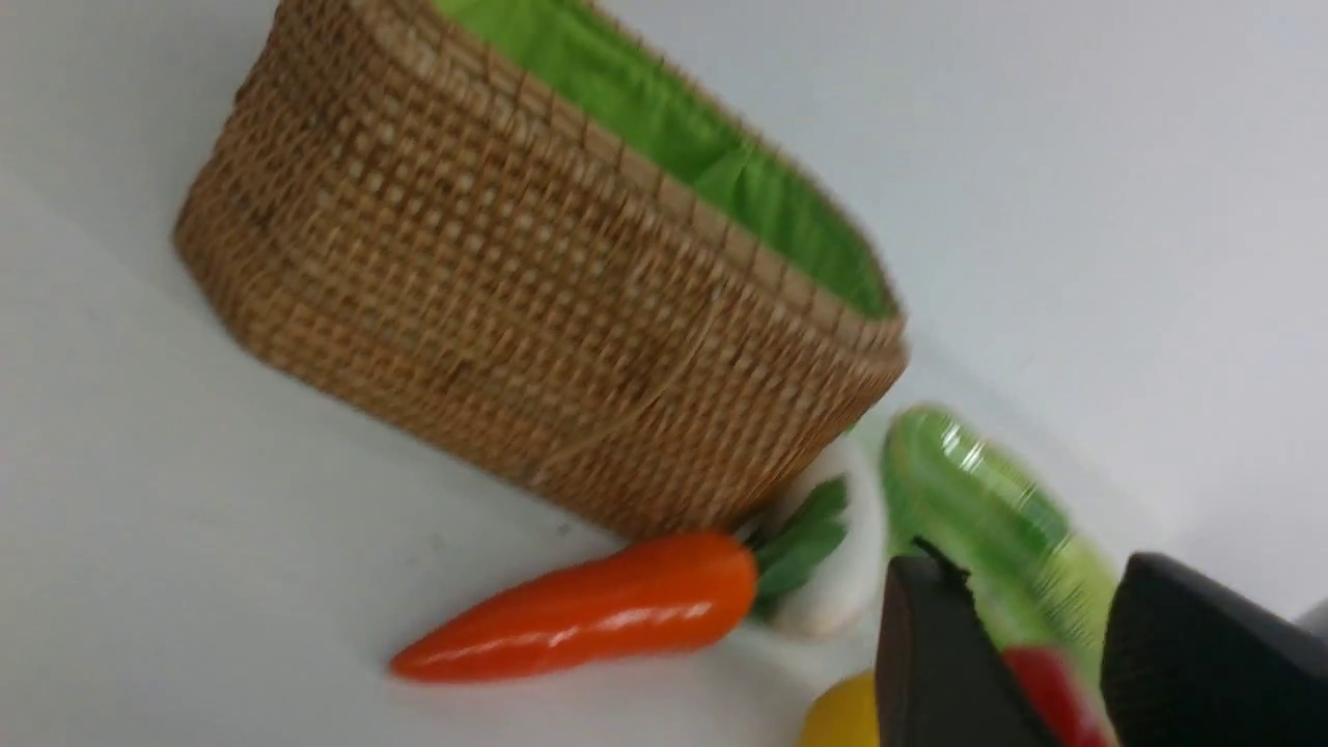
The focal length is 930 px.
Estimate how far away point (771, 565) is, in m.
0.374
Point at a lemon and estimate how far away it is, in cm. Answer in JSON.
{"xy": [841, 717], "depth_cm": 32.1}
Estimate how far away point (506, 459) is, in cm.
34.0
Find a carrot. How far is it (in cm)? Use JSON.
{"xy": [652, 600], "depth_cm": 31.5}
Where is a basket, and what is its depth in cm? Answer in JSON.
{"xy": [449, 255], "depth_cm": 29.8}
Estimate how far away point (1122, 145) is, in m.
0.780
